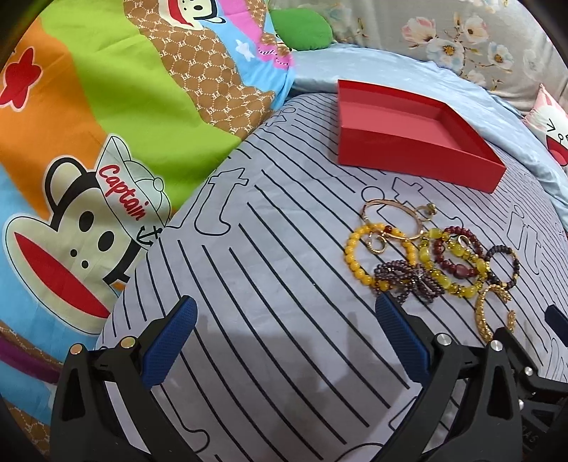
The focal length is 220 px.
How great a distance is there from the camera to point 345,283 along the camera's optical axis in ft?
0.506

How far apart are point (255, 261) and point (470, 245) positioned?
0.214m

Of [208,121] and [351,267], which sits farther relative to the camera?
[208,121]

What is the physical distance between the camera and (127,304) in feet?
0.475

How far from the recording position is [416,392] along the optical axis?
0.097 metres

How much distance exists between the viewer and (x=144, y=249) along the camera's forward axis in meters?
0.236

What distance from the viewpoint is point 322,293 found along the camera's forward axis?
15.1 cm

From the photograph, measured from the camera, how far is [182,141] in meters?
0.255

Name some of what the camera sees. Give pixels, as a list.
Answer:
- colourful cartoon quilt [89, 124]

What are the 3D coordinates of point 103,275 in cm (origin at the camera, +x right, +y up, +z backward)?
(-21.3, -5.3, -18.9)

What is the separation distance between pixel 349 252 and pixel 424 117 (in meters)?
0.393

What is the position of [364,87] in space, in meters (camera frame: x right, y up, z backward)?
(0.157, 0.278, -0.339)

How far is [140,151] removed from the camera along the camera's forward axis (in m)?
0.209

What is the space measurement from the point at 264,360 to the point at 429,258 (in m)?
0.151

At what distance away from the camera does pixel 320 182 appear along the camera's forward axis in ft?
0.724

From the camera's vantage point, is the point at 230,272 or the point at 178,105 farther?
the point at 178,105

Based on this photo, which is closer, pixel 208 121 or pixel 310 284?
pixel 310 284

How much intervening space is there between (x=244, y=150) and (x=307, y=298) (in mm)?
201
